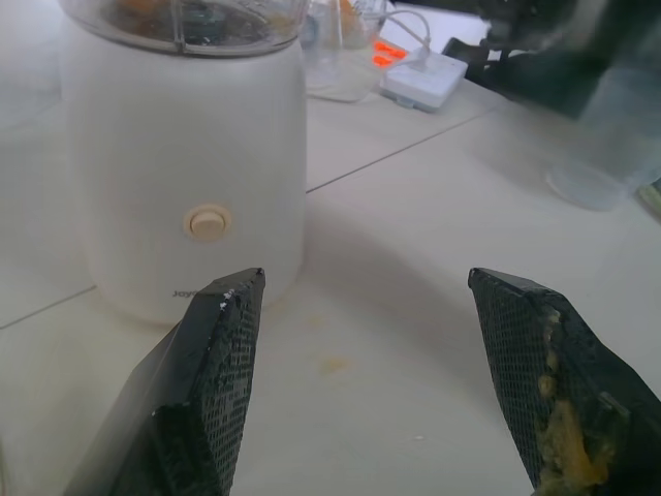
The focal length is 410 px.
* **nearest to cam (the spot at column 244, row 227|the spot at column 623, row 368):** The spot at column 623, row 368
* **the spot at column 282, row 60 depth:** 17.8cm
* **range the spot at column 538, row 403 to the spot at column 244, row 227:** 15.4cm
